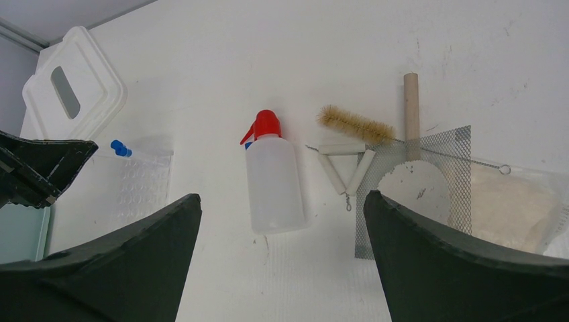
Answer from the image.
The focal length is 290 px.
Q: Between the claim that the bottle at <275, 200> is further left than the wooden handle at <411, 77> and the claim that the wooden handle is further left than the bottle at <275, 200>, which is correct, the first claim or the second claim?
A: The first claim
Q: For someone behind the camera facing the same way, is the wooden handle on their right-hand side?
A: Yes
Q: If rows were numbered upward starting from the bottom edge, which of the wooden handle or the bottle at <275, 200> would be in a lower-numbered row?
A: The bottle
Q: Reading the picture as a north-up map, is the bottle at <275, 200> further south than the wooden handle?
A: Yes
